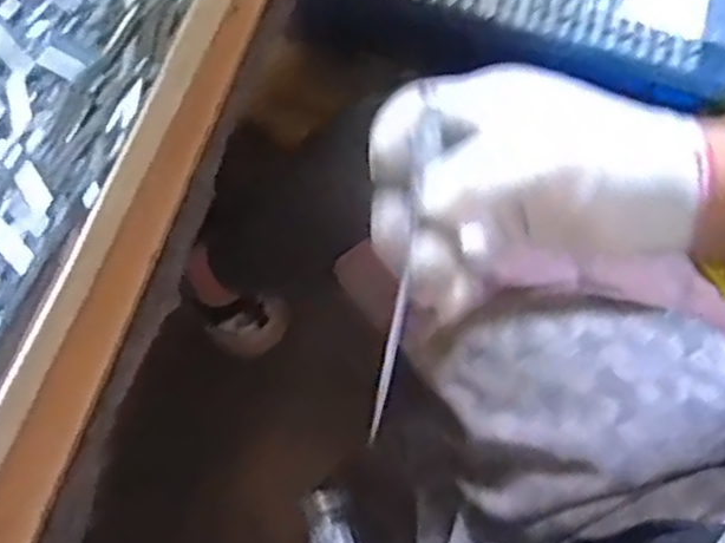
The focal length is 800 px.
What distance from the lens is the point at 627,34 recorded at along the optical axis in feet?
1.954

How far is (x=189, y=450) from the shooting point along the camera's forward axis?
0.985m

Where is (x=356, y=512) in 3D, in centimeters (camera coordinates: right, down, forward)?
(-0.3, 25.2, 88.5)

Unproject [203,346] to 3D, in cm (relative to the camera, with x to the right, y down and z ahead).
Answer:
(-18.9, 8.6, 100.3)

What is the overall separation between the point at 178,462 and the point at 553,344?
24.88 inches

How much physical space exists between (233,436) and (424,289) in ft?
2.423

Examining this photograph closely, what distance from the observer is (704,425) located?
16.94 inches

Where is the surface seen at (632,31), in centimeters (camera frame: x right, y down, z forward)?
(21.2, -18.9, 59.5)

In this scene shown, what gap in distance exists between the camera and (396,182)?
31.5cm

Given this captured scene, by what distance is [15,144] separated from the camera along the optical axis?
1.004 feet

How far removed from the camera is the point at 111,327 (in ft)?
1.091

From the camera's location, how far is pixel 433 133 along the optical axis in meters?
0.315

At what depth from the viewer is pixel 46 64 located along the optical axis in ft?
1.026

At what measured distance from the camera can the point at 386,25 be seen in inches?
23.60
